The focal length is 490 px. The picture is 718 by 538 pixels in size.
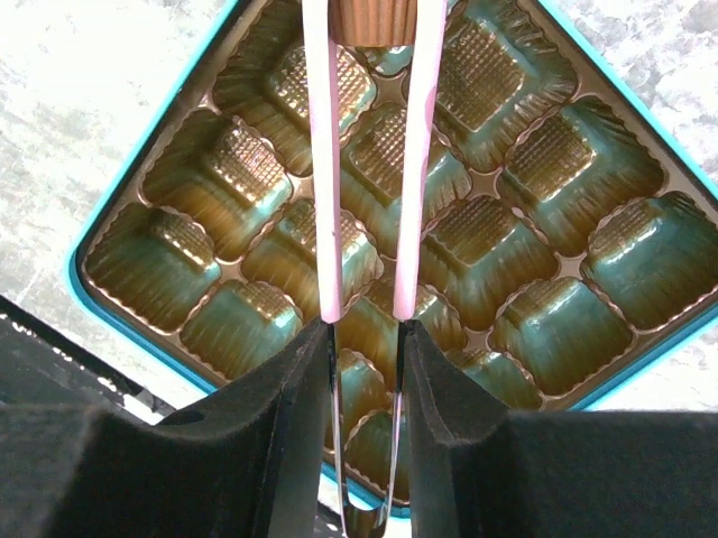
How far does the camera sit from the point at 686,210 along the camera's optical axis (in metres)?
0.166

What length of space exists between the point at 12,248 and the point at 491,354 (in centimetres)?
23.7

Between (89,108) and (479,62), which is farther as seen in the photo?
(89,108)

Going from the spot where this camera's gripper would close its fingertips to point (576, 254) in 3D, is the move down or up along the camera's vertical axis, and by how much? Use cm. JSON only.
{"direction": "up", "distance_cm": 2.3}

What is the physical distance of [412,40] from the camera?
11.2cm

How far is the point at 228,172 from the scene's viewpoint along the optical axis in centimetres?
21.3

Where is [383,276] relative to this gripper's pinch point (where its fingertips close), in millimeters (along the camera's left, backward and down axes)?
(-8, -62, -15)

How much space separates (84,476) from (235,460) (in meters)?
0.022

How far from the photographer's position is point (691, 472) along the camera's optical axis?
1.15 inches

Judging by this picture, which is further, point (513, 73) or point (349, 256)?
point (349, 256)

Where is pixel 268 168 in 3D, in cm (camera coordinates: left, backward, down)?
(3.8, -21.1, -4.3)

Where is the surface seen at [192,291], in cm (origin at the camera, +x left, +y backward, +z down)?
(7.3, -21.9, 1.0)

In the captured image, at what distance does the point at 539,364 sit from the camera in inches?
7.75

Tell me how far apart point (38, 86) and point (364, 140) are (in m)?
0.143

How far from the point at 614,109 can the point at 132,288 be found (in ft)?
0.612

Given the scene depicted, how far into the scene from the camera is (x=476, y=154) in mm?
190

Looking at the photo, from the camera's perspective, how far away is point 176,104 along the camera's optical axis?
155 millimetres

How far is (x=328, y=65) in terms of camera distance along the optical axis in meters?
0.109

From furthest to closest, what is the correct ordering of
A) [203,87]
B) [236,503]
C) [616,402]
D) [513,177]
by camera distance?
[616,402] → [513,177] → [203,87] → [236,503]

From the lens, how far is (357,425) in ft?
0.725

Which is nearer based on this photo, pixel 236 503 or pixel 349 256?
pixel 236 503

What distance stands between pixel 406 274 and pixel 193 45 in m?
0.140

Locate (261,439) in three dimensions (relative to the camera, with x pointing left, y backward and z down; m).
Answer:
(0.013, -0.065, 0.023)

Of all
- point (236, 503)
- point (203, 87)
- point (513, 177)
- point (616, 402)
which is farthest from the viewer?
point (616, 402)

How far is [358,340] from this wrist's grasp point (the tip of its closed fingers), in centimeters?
6.5

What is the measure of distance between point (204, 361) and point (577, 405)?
14.8 cm

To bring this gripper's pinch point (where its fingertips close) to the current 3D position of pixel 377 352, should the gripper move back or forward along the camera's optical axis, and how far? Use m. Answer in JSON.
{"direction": "forward", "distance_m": 0.064}
